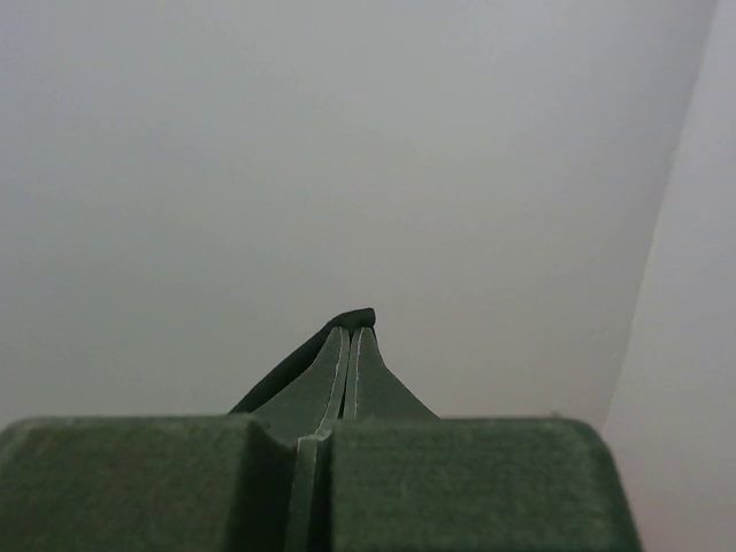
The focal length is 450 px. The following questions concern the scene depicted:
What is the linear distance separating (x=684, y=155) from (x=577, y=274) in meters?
0.15

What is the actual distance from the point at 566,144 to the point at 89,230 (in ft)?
1.55

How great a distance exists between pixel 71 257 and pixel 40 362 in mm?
145

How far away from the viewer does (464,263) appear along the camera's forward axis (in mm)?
482

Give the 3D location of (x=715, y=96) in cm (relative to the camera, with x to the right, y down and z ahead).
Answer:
(31.1, -16.4, 40.2)

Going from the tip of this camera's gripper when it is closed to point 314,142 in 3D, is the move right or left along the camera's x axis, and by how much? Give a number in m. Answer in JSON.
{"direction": "left", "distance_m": 0.046}

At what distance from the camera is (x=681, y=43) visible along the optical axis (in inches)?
15.62

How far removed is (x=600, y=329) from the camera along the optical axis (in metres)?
0.54

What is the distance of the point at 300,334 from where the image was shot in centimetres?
51.0

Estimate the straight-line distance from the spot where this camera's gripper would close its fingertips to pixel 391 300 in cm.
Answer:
34.9

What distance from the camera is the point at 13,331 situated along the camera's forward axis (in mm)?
484

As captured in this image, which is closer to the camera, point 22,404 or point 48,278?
point 48,278

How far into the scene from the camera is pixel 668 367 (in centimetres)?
49.1

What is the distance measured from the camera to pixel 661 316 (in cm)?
49.2

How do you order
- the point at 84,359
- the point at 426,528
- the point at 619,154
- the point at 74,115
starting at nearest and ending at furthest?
the point at 426,528 < the point at 74,115 < the point at 619,154 < the point at 84,359

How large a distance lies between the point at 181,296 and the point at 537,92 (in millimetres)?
406

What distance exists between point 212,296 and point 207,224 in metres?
0.08

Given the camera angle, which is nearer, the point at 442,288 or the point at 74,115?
the point at 74,115

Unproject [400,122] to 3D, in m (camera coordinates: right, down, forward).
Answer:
(0.027, -0.141, 0.408)

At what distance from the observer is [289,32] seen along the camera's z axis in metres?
0.37

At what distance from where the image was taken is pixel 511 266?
488mm

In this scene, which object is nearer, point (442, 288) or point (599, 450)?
point (599, 450)

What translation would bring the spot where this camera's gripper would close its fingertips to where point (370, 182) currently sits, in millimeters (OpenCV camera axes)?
(6, -111, 283)

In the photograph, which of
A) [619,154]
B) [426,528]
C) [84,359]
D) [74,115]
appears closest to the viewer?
[426,528]

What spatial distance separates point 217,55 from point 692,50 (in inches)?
16.48

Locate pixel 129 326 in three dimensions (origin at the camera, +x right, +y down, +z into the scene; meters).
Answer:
(-0.265, 0.052, 0.491)

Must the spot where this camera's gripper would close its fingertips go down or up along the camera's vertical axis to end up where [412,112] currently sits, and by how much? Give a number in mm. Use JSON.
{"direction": "up", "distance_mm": 169}
